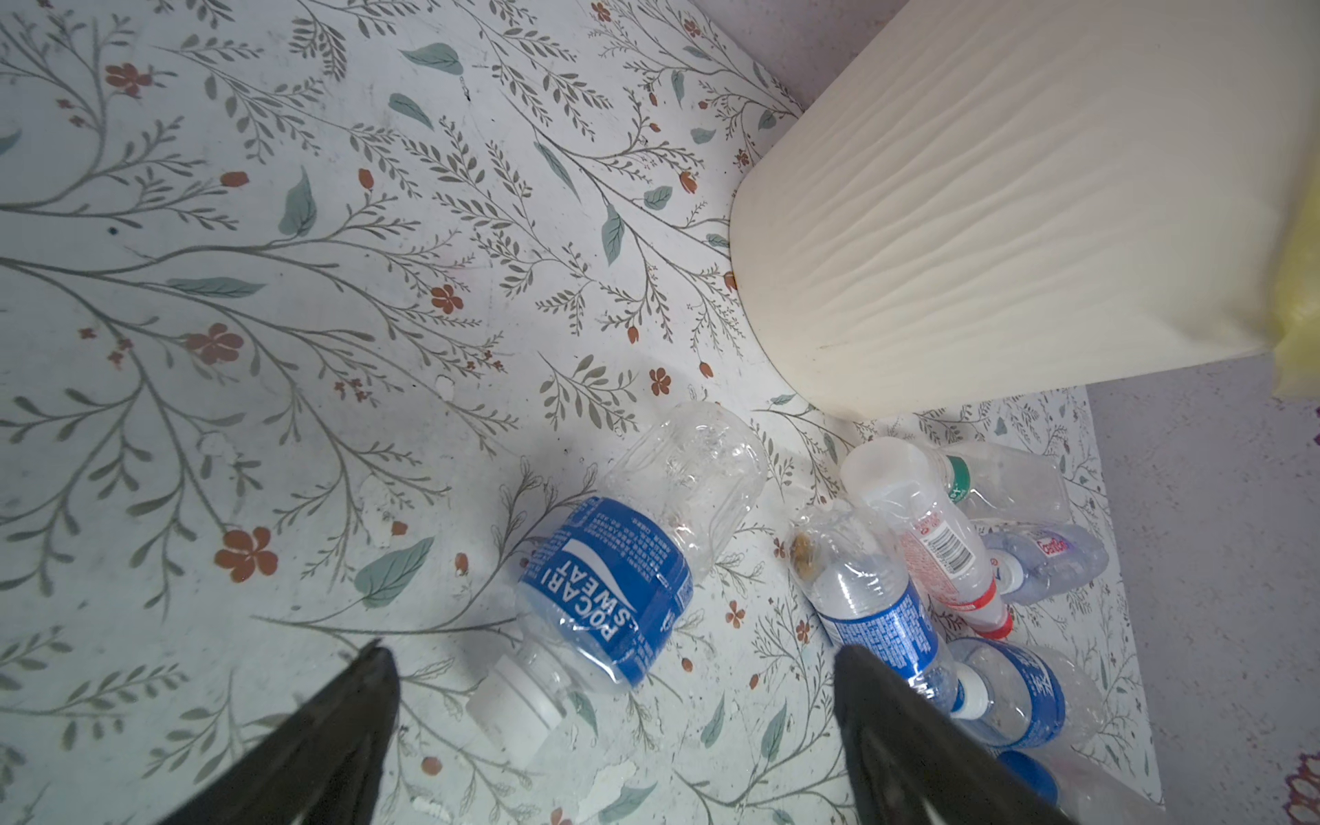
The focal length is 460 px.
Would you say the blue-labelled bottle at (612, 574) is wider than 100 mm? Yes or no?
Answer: No.
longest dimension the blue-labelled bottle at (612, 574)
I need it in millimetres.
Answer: Around 204 mm, longest side.
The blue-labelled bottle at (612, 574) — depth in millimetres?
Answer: The blue-labelled bottle at (612, 574) sits about 174 mm away.
